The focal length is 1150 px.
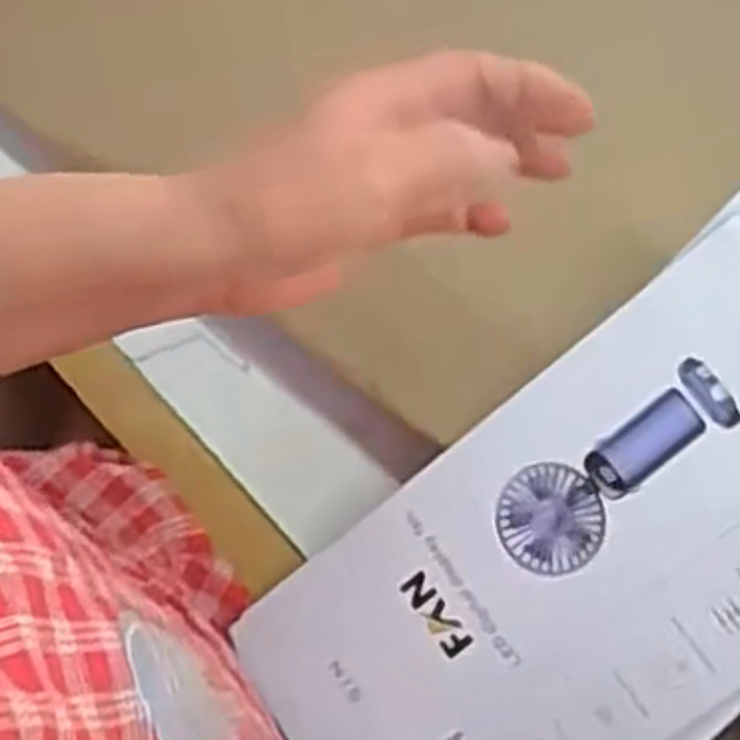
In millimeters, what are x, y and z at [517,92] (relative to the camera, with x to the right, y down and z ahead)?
(51, -96, 387)

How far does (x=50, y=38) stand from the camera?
0.618m

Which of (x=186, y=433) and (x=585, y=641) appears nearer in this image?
(x=585, y=641)

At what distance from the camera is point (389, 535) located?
503 mm

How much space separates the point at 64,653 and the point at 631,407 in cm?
25.3

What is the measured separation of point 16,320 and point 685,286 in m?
0.252

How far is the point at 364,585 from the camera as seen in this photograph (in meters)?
0.508

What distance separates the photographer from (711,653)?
0.453m

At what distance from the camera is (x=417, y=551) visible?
0.498m

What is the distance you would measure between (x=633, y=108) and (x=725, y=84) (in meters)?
0.058

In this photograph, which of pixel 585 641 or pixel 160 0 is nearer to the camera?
pixel 585 641

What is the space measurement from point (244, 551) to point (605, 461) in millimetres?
181

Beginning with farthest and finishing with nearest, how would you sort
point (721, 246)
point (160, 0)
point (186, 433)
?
point (160, 0)
point (186, 433)
point (721, 246)

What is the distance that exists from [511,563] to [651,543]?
0.059 m

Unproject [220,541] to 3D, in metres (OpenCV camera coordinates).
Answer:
(-0.068, 0.079, 0.552)

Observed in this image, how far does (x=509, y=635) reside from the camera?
0.484 metres

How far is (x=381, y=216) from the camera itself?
353 millimetres

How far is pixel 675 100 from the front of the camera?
0.660 meters

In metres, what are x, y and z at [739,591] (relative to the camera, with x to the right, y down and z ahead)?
(0.147, 0.087, 0.450)

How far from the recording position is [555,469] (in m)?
0.475

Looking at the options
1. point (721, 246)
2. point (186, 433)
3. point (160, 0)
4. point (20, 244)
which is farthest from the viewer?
point (160, 0)

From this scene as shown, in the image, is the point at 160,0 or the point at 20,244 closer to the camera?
the point at 20,244

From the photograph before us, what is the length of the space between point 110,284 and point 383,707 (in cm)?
23.4
